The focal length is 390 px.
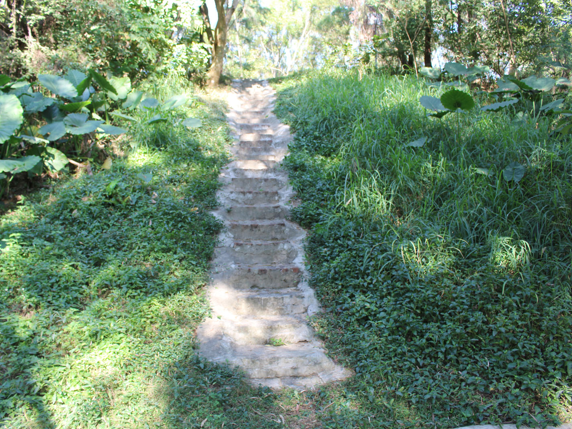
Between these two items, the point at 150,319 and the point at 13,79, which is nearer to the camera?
the point at 150,319

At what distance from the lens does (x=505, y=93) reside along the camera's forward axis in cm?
627

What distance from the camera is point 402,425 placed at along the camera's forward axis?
2869mm

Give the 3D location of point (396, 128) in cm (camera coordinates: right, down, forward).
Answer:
(166, -129, 599)

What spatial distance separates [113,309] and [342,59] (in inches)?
380

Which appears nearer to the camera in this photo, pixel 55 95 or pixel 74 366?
pixel 74 366

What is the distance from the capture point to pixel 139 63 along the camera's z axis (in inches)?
338

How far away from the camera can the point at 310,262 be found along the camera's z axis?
471 centimetres

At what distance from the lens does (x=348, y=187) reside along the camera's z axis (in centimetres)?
524

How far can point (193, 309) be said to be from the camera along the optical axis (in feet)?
12.9

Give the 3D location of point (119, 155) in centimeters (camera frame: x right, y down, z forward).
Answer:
(-270, -95, 630)

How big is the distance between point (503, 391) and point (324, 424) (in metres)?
1.42

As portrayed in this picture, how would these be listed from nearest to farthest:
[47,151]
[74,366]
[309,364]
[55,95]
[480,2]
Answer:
1. [74,366]
2. [309,364]
3. [47,151]
4. [55,95]
5. [480,2]

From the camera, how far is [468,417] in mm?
2957

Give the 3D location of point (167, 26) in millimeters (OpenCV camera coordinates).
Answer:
(-2539, -4003, 8334)

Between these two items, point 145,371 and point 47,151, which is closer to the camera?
point 145,371

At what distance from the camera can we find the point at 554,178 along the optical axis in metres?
4.52

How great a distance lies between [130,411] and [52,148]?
4320 millimetres

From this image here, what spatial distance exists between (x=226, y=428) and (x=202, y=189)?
355 centimetres

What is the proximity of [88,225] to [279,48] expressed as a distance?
28960mm

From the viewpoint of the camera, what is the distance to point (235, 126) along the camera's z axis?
8398 millimetres

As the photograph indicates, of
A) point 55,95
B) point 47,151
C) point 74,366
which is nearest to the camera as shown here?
point 74,366

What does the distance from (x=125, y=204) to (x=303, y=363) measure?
312 centimetres
